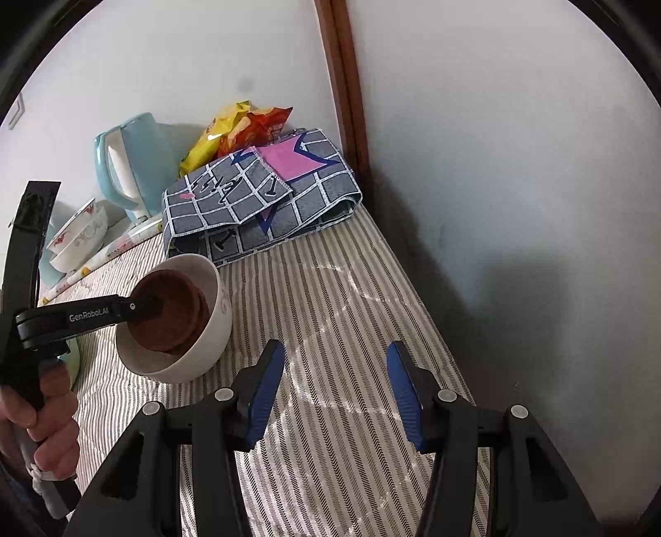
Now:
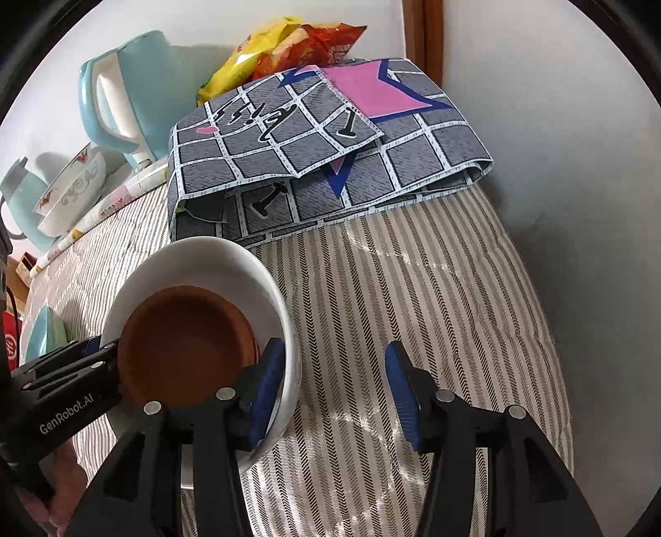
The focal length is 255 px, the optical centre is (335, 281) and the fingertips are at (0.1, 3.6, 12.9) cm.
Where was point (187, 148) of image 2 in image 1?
[174, 208]
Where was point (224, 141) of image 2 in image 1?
[197, 204]
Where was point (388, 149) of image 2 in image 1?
[296, 199]
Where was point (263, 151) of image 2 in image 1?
[221, 209]
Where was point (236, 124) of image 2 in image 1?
[205, 192]
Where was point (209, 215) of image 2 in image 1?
[189, 250]
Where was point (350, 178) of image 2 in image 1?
[273, 222]
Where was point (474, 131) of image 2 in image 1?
[351, 176]
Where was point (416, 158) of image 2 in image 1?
[311, 202]
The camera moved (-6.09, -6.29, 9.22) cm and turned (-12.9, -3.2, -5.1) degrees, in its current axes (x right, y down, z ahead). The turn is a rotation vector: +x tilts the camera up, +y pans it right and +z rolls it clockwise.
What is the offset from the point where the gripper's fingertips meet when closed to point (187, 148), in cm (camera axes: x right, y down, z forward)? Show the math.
In image 1: (174, 208)
Lens distortion: too large to triangulate
Estimated depth ≈ 16.0 cm
Right of the camera ≈ -12.0 cm
Down from the camera ≈ -10.8 cm
From the fingertips = (right, down, depth) − fingertips = (-12.0, -10.8, 16.0) − (0.1, 3.6, 12.9) = (-12.1, -14.4, 3.1) cm
Between the fingers? no
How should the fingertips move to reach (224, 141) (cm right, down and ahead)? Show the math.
In image 1: (197, 204)
Lens distortion: too large to triangulate
Estimated depth ≈ 17.7 cm
Right of the camera ≈ -9.4 cm
Down from the camera ≈ -11.9 cm
From the fingertips = (right, down, depth) − fingertips = (-9.4, -11.9, 17.7) − (0.1, 3.6, 12.9) = (-9.5, -15.5, 4.8) cm
Between the fingers? no
